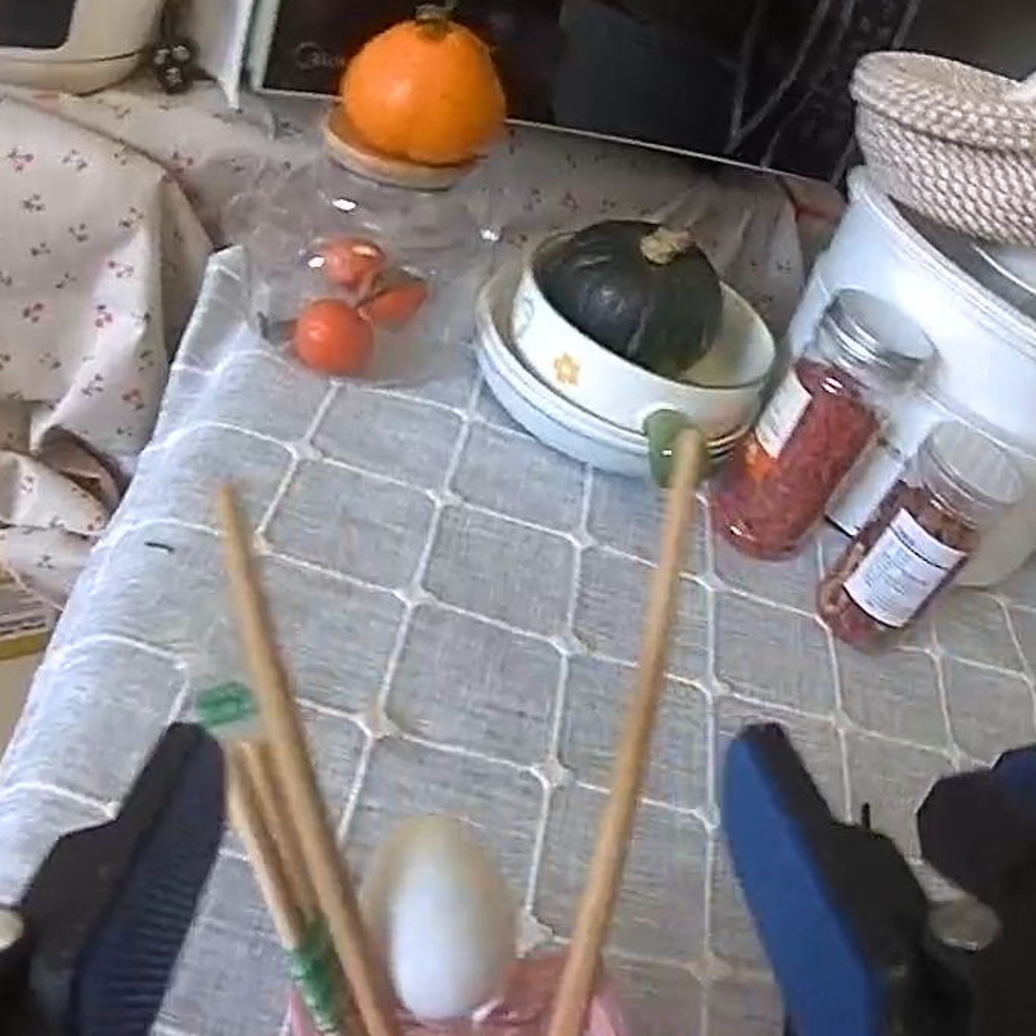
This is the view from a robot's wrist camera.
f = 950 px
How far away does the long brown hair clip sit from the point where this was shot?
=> I can't answer that: there isn't a long brown hair clip in the photo.
